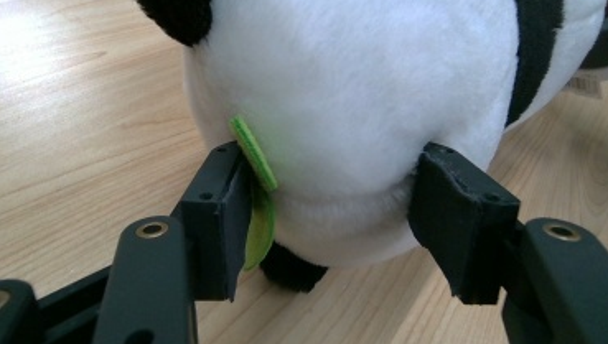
The distance from the camera to the surface at x=40, y=9 comes out to 21.4 cm.
The distance from the camera to the green felt leaf located at x=254, y=155 comes out to 8.9 cm.
The distance from the camera to the surface at x=287, y=325 comes out to 14.1 cm.
The distance from the camera to the surface at x=434, y=326 comes out to 16.0 cm.
